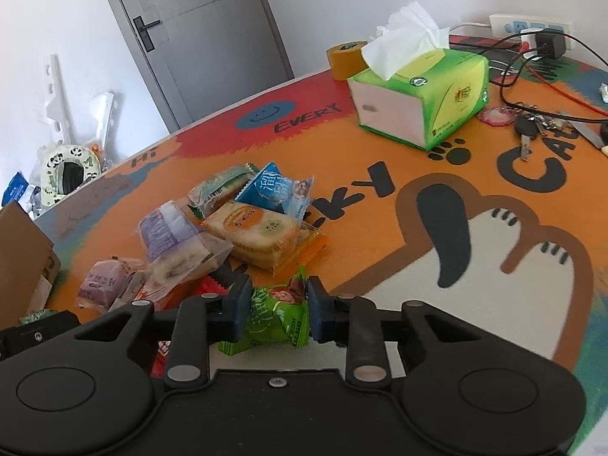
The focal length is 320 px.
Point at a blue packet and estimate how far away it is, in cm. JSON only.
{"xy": [269, 191], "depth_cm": 23.8}
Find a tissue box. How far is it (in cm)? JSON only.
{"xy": [416, 107], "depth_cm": 23.8}
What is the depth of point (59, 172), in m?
1.42
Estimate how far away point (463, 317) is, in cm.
14.0
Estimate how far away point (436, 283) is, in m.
0.16
